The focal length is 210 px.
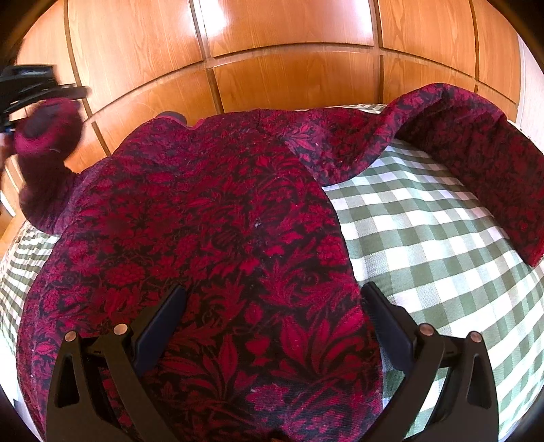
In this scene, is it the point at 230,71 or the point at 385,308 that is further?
the point at 230,71

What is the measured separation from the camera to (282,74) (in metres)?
0.39

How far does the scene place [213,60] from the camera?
0.37 metres

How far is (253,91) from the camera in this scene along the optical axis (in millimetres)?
417

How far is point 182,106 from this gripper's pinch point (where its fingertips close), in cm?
52.2

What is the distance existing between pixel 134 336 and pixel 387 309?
0.355ft

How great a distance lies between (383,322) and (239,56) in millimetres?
541

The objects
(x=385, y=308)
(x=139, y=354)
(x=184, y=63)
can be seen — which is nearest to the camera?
(x=139, y=354)

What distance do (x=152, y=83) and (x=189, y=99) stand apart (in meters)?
0.11

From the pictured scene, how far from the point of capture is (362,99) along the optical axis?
430 millimetres

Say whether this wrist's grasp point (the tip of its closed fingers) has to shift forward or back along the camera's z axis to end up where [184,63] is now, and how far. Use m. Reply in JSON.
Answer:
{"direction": "forward", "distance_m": 0.228}

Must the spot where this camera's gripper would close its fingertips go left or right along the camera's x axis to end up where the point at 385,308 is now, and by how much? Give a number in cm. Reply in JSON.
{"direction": "right", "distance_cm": 5.2}

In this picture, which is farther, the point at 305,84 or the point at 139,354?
the point at 305,84

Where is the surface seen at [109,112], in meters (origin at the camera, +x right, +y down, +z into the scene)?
(-0.431, -0.313, 0.367)

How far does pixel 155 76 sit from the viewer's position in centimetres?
35.6

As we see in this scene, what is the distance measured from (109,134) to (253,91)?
0.41 meters

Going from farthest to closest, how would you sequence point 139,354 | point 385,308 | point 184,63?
1. point 184,63
2. point 385,308
3. point 139,354

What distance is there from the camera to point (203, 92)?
42.8cm

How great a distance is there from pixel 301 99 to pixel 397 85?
0.921ft

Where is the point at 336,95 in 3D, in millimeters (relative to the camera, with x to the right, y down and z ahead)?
(163, -337, 430)

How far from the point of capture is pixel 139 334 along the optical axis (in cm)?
6.3

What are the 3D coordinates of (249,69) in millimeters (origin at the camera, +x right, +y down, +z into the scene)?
(-51, -374, 381)

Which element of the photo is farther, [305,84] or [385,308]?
[305,84]

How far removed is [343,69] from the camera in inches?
14.95

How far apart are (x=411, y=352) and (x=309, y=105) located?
525 millimetres

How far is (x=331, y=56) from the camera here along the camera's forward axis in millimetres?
357

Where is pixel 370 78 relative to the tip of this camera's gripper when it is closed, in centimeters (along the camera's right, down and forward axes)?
(25.0, -42.3, 25.9)
